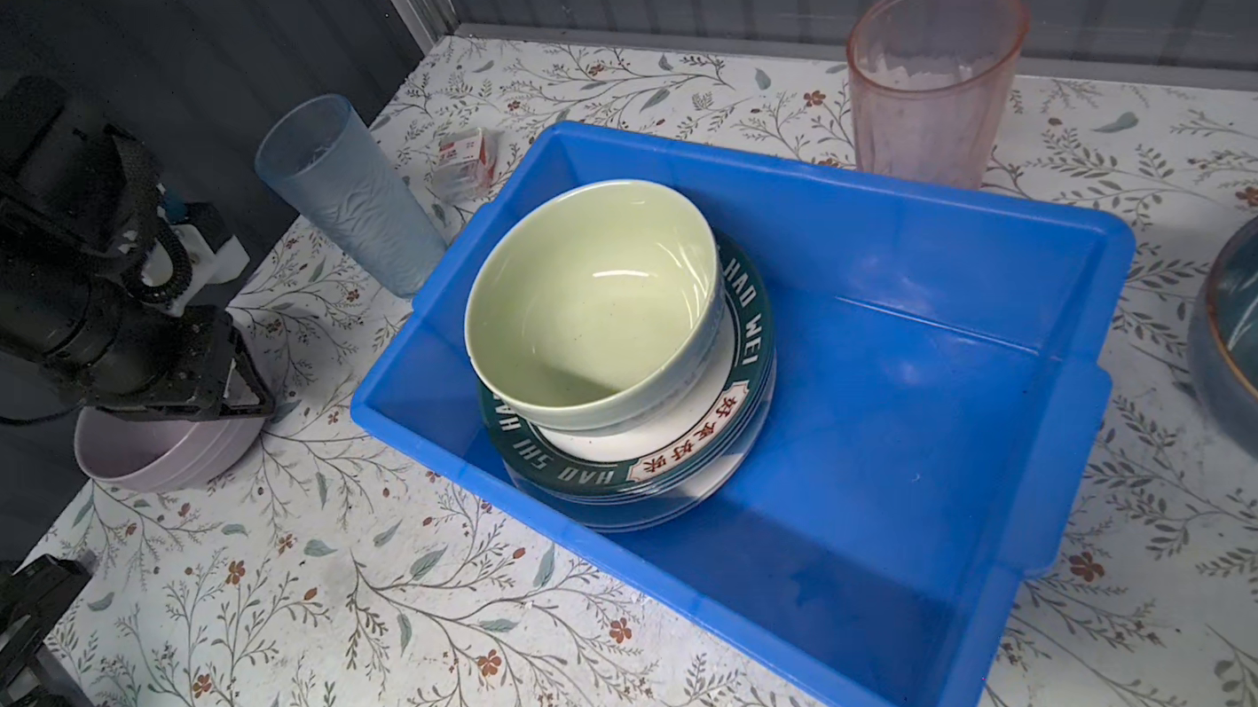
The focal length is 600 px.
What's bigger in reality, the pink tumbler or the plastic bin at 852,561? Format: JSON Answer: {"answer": "plastic bin"}
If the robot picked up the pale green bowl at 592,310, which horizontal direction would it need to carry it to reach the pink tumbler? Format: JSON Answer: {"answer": "right"}
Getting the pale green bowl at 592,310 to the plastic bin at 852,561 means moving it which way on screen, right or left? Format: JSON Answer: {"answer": "right"}
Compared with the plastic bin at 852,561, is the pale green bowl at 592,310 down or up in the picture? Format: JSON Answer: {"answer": "up"}
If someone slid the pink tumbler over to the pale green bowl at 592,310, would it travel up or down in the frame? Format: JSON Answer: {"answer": "down"}
